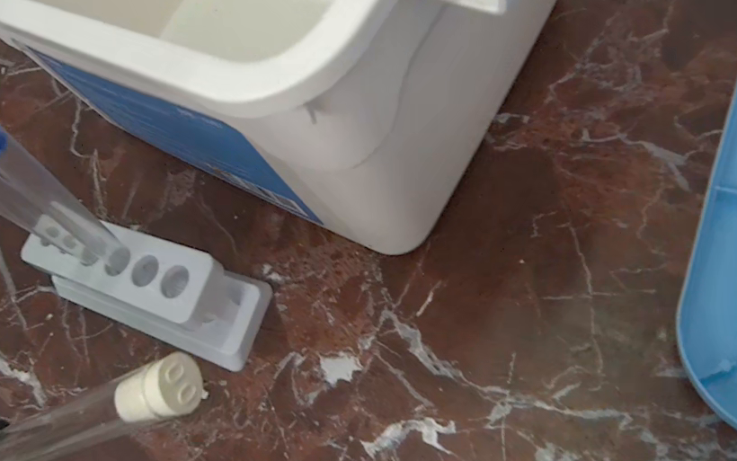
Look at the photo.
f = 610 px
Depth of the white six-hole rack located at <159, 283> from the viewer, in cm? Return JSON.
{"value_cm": 30.5}
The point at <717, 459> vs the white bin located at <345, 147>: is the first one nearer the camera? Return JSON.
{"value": false}
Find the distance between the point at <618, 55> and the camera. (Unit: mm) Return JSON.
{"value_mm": 340}
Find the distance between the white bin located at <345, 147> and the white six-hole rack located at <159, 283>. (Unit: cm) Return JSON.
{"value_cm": 14.2}
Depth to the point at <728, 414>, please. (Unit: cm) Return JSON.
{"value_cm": 25.1}
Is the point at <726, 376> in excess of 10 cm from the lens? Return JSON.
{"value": true}
